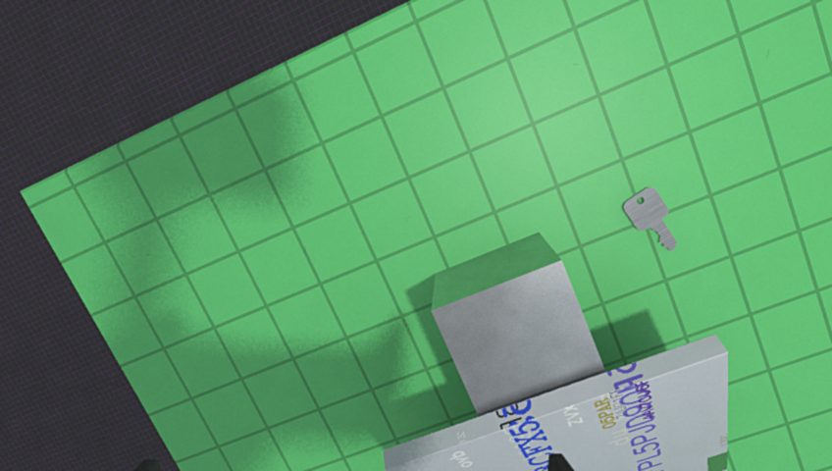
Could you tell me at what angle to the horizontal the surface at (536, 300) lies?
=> 0°
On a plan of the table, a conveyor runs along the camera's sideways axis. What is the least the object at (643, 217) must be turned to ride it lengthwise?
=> 54°
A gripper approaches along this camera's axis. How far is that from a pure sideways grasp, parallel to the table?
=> 77°
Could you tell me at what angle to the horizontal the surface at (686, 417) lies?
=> 30°
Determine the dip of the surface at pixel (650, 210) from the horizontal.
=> 0°
